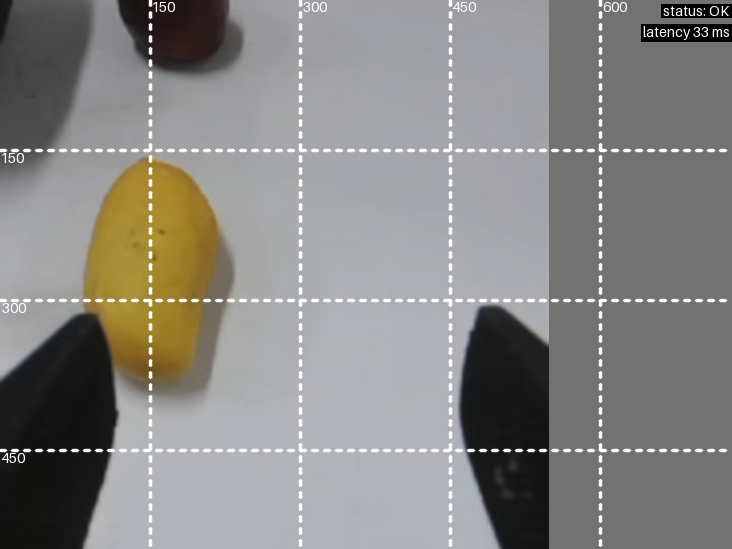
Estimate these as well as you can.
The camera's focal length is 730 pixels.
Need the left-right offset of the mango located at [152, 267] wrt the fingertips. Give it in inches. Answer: Close to 2.5 in to the left.
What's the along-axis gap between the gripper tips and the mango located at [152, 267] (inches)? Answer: Approx. 8.1 in.
